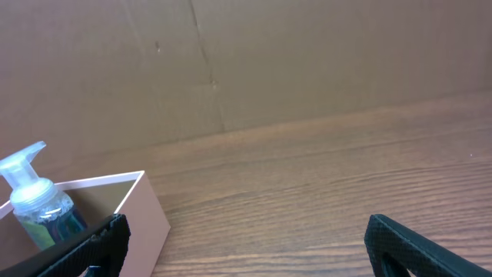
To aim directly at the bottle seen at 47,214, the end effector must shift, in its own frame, down.
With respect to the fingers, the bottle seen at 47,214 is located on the left.
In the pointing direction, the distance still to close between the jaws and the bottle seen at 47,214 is 5.9 inches.
